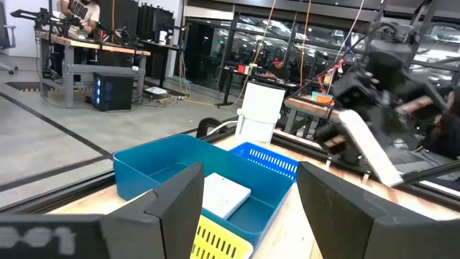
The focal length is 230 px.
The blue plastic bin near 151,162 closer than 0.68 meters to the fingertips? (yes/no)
Yes

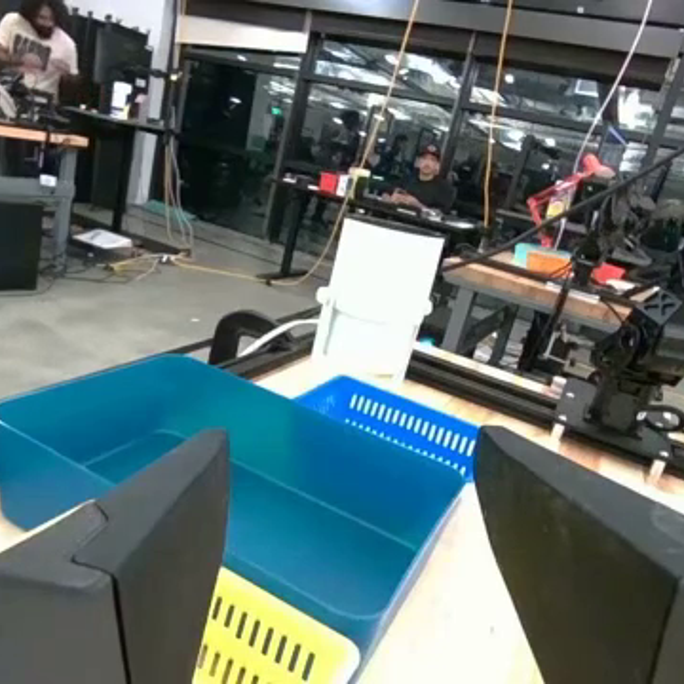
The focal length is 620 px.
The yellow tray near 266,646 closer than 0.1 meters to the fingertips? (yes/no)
No

